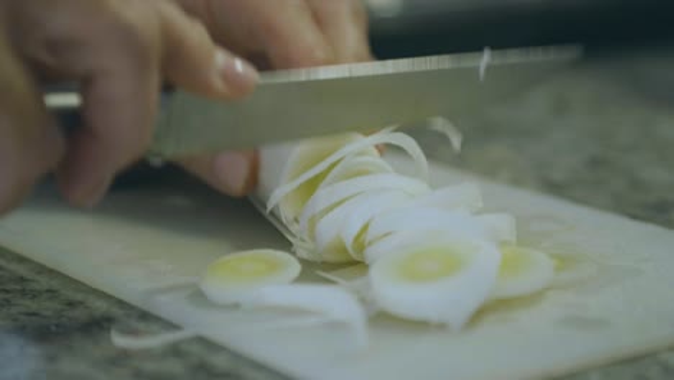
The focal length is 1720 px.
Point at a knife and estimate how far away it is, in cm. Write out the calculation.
Position in the image: (343, 97)
Edge pixels: (58, 114), (581, 53)
Apparent size = sqrt((581 - 58)^2 + (114 - 53)^2) = 527 px
Real size ≈ 23.0 cm
Distance = focal length * real size / apparent size = 1720 * 23.0 / 527 = 75.1 cm
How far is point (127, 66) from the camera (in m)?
0.589
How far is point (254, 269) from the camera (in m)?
0.673
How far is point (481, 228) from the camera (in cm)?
68.1
